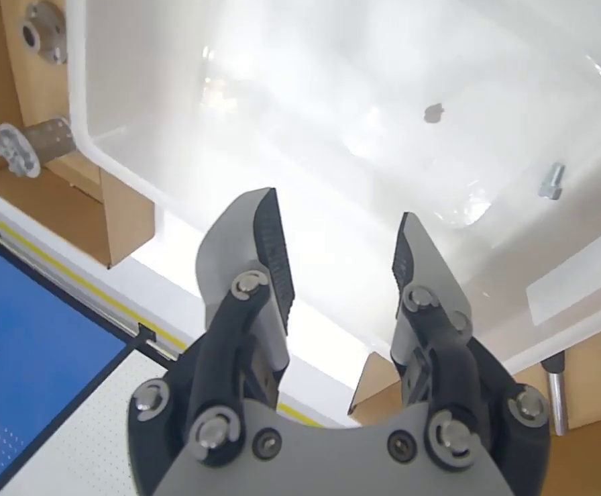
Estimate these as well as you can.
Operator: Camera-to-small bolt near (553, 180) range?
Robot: ~0.186 m.
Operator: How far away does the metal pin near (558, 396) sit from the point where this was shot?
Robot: ~0.264 m.
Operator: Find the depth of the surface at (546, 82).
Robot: ~0.159 m.
